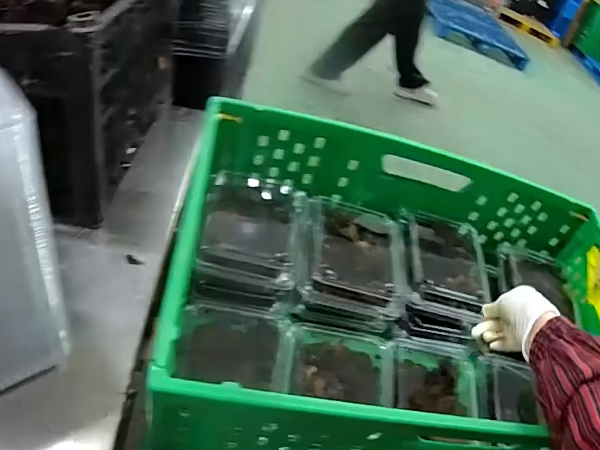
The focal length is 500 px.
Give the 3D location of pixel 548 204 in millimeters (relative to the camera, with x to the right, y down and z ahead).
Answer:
(394, -52, 730)

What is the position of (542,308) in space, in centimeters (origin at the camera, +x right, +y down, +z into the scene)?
(25.4, 7.4, 47.3)

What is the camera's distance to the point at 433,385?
0.614 m

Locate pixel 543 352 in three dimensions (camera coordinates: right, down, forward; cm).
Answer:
(24.2, 11.1, 43.7)

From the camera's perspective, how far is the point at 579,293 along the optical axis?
71.8cm

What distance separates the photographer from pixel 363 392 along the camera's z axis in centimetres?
57.1

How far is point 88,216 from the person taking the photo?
0.622 m

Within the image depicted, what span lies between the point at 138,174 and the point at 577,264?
723 millimetres

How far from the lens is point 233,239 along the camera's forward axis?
1.979 ft

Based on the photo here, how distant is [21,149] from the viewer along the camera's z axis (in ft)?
1.059

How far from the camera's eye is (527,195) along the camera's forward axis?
730 mm

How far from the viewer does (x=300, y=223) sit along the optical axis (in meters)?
0.639

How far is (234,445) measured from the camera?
406mm
